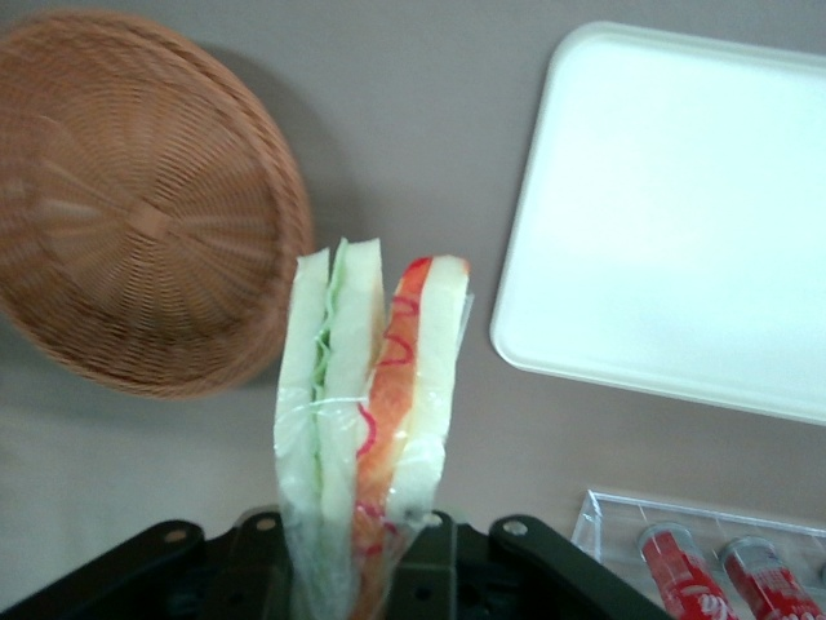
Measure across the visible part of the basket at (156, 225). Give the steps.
Real size ≈ 28.5 cm
Edges: (156, 25), (156, 395)
Size in pixels = 395 - 25 = 370 px
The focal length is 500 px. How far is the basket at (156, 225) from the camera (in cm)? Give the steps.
Depth = focal length · real size / size in pixels = 500 · 28.5 / 370 = 38.5 cm
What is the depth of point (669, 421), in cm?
45.6
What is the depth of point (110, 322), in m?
0.46
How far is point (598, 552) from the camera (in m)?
0.51
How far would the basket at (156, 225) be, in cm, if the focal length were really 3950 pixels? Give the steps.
Depth = focal length · real size / size in pixels = 3950 · 28.5 / 370 = 304.3 cm
